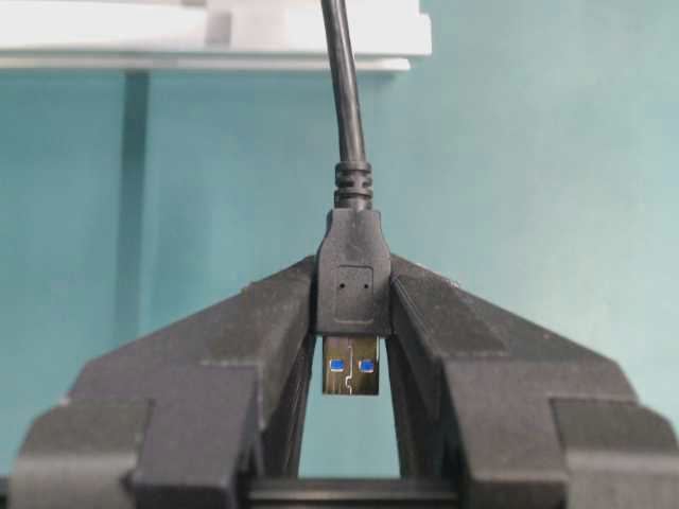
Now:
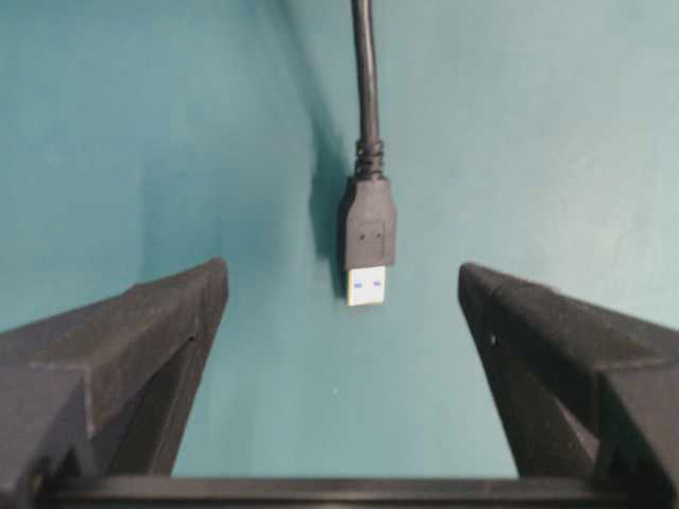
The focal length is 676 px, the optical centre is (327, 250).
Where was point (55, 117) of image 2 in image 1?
[61, 246]
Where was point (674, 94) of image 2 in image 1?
[637, 185]
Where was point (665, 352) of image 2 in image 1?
on the gripper
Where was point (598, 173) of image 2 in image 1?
[571, 262]
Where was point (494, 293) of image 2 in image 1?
on the gripper
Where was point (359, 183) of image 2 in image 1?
moved
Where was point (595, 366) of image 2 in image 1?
on the gripper
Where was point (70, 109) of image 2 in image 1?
[75, 238]
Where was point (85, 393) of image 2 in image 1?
on the gripper
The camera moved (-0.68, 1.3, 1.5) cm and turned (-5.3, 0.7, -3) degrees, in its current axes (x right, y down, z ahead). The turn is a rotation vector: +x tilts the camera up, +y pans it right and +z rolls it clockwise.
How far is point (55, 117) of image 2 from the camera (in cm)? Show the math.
Match in image 1: (61, 246)
Lens distortion: small
Corrected for the turn = (61, 246) rotated by (5.3, -0.7, 3) degrees = (52, 169)
Disparity in y = 169 − 117 = 52 px
Pixels from centre = 169 − 250 = -81 px
Depth = (focal length × move down − pixels from centre × move ahead) ÷ disparity = (676 × 1.3 − (-81) × 1.5) ÷ 52 = (878.8 − (-121.5)) ÷ 52 = 1000.3 ÷ 52 = 19.2 cm
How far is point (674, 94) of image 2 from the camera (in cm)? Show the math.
Match in image 1: (637, 185)
Lens distortion: small
Corrected for the turn = (637, 185) rotated by (5.3, -0.7, 3) degrees = (635, 138)
Disparity in y = 138 − 94 = 44 px
Pixels from centre = 138 − 250 = -112 px
Depth = (focal length × move down − pixels from centre × move ahead) ÷ disparity = (676 × 1.3 − (-112) × 1.5) ÷ 44 = (878.8 − (-168)) ÷ 44 = 1046.8 ÷ 44 = 23.8 cm
